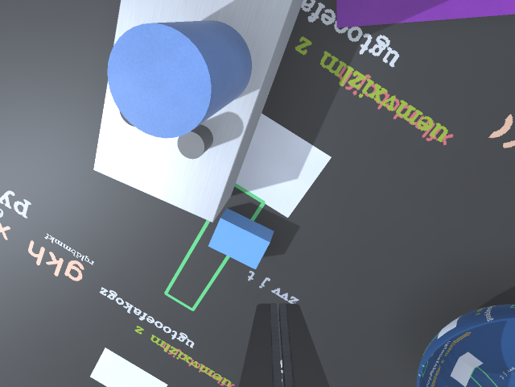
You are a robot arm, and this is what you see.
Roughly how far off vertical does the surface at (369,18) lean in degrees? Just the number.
90
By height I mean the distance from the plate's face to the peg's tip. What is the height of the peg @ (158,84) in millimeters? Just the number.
68
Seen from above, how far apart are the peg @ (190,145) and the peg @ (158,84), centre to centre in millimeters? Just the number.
44
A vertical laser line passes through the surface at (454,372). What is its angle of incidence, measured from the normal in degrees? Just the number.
44
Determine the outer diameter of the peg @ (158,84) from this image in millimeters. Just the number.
45
